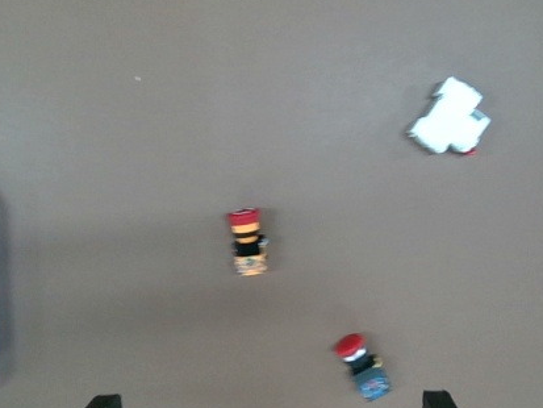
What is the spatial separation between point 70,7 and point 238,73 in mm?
213

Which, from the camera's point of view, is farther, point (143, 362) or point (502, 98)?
point (143, 362)

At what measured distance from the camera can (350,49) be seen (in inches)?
23.44

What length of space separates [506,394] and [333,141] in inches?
15.41

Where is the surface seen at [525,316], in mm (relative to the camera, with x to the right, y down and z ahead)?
(318, 141, 611)

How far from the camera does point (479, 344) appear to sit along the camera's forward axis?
2.034 feet

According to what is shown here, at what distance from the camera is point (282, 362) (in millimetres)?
646

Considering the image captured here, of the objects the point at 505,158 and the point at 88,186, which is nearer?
the point at 505,158

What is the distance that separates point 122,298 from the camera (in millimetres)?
654

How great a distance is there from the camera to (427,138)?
1.857 feet

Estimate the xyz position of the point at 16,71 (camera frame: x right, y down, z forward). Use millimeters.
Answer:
(-305, -158, 634)

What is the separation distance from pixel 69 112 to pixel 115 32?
0.111 meters

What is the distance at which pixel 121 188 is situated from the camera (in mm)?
638

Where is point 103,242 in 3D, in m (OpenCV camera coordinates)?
(-0.209, 0.049, 0.648)

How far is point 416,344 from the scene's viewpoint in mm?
627

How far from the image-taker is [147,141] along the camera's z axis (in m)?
0.629

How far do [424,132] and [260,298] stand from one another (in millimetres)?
281

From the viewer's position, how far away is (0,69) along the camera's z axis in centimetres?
63.5

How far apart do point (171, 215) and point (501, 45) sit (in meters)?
0.442

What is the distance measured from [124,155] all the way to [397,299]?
0.380 m

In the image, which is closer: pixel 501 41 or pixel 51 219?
pixel 501 41
